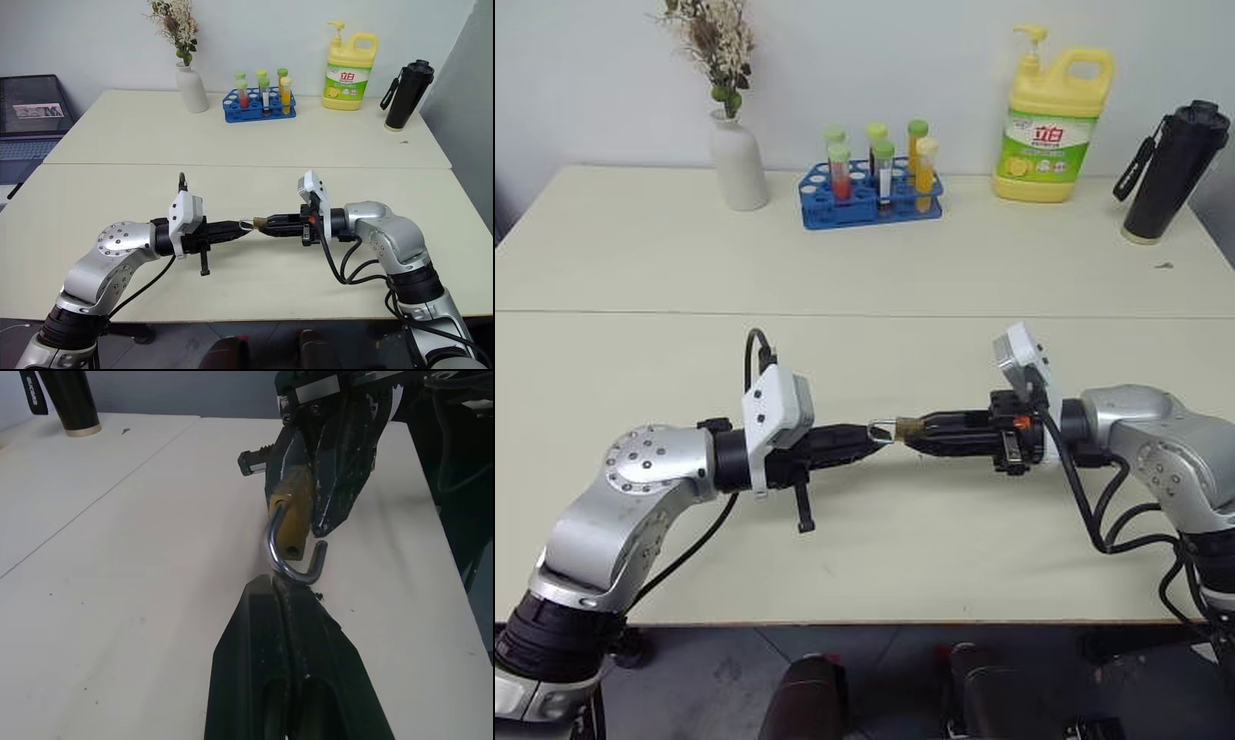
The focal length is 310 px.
Tell me how far into the scene the silver shackle @ column 286, row 567 sits, measured from the camera. Answer in mm. Leave out the unit.
83
Would you say pixel column 292, row 552 is behind pixel column 95, row 512, depth-wise, from the camera's view?
no
Tell me the distance from the viewpoint to pixel column 441, row 631. Answer in mm. Leave out the unit.
200
Pixel column 350, row 604 and the silver shackle @ column 286, row 567: distance in mm? Leave out the unit.
153
How far from the camera would you say pixel column 175, row 678 is in mm? Leave out the unit.
185
Distance of pixel column 350, row 604 from the lens in mm? Leave out the unit.
219
Which one is closer to the lens, pixel column 261, row 652 or pixel column 106, row 427, in this image?
pixel column 261, row 652
In three-dimensional space, how far apart are pixel column 261, row 652 and pixel column 441, row 631 in mm? Leave out the unit.
189
